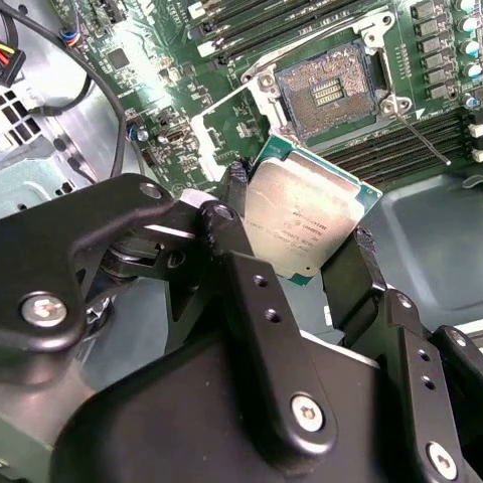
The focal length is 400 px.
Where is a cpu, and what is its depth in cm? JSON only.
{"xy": [307, 205], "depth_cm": 14.2}
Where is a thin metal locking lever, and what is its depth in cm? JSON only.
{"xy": [432, 148], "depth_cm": 28.7}
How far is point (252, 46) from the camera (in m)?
0.254
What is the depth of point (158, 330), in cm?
29.3
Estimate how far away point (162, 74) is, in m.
0.267
